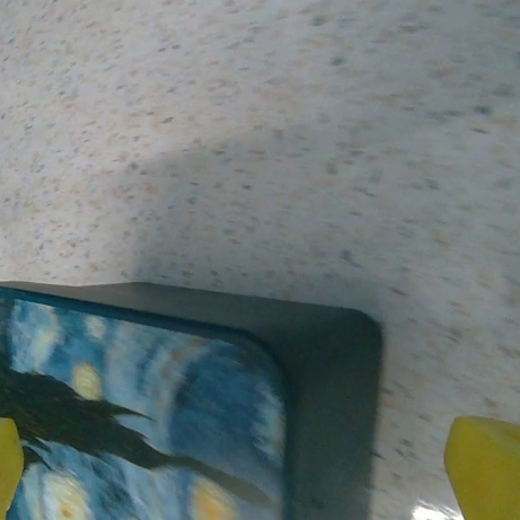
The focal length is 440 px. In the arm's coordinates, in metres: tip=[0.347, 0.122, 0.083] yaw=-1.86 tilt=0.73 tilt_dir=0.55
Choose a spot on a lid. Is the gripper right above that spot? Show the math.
Lid: pixel (144, 417)
Spot straight below the gripper: (232, 438)
Error right in the image ≈ -0.025 m
Error up in the image ≈ 0.001 m
Image right, in the arm's axes = (cos(yaw), sin(yaw)) = (cos(-1.86), sin(-1.86)) = (-0.285, -0.958)
Image up, in the arm's axes = (-sin(yaw), cos(yaw)) = (0.958, -0.285)
Move = error right * image right + error up * image up = -0.025 * (-0.285, -0.958) + 0.001 * (0.958, -0.285) = (0.008, 0.024) m
Goal = tip + move = (0.347, 0.122) + (0.008, 0.024) = (0.355, 0.146) m
Length of the move = sqrt(0.008^2 + 0.024^2) = 0.025 m
Lined up (within 0.02 m)? 0.025 >= 0.02, so no
